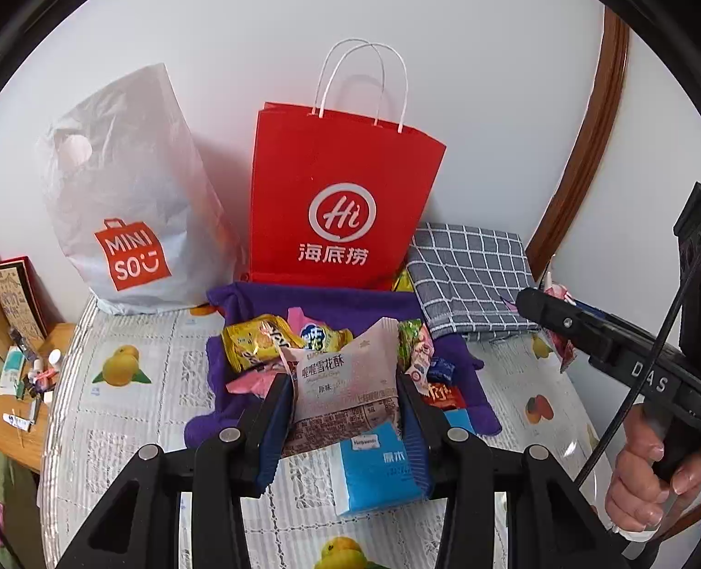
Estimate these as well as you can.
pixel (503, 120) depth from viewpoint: 422 mm
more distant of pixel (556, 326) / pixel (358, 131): pixel (358, 131)
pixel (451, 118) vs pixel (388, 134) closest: pixel (388, 134)
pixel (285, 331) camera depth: 317 mm
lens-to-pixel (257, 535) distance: 175 mm
